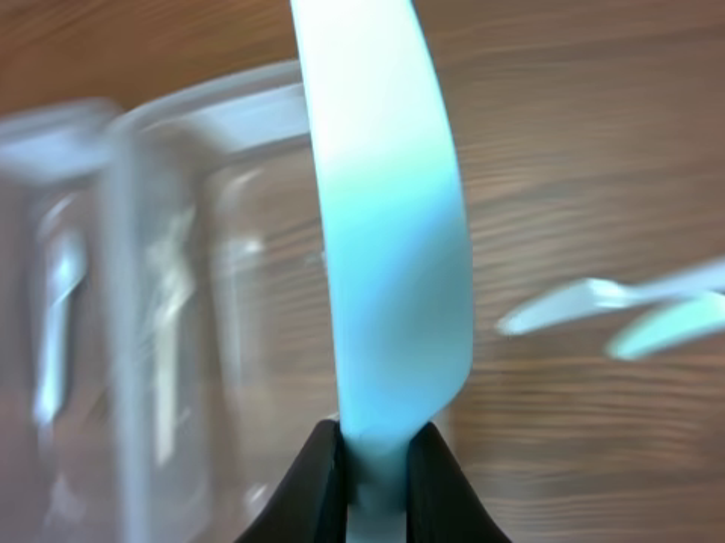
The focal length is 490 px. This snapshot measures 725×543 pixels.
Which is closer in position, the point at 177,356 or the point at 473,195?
the point at 473,195

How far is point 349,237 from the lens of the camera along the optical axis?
6.9cm

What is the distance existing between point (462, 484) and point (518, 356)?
278 millimetres

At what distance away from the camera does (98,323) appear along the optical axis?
42.8cm

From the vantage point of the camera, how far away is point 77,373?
430mm

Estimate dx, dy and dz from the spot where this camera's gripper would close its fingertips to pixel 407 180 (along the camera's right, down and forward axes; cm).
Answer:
(0.5, -4.7, -2.8)

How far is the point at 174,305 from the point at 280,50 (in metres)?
0.224

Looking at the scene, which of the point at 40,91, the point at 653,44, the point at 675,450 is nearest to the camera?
the point at 675,450

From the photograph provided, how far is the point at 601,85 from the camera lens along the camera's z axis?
327 millimetres

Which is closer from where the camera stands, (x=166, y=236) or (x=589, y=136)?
(x=589, y=136)

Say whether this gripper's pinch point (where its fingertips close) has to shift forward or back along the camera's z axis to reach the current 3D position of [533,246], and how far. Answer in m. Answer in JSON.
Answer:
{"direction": "forward", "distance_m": 0.236}

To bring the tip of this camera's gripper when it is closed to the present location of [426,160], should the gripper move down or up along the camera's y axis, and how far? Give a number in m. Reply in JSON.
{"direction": "up", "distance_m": 0.050}

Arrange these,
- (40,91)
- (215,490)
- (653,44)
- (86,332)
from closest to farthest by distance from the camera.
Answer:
(653,44)
(215,490)
(86,332)
(40,91)

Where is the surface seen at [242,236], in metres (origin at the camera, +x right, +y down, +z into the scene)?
(-0.096, -0.028, 0.394)

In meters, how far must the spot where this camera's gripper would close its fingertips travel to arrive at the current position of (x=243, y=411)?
0.311

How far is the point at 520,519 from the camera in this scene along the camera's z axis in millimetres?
320

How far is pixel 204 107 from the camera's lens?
1.031 feet

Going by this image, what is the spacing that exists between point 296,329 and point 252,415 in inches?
2.97

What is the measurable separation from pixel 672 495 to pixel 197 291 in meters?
0.364

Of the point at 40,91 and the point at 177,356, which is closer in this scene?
the point at 177,356

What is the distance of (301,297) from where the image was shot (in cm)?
37.6

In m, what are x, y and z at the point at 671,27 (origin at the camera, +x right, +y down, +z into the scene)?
(0.205, -0.162, 0.317)

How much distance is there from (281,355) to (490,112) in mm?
236

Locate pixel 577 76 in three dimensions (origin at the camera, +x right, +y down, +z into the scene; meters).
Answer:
(0.148, -0.135, 0.332)

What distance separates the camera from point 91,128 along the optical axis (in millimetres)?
332

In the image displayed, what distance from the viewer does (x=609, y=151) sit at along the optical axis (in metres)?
0.322
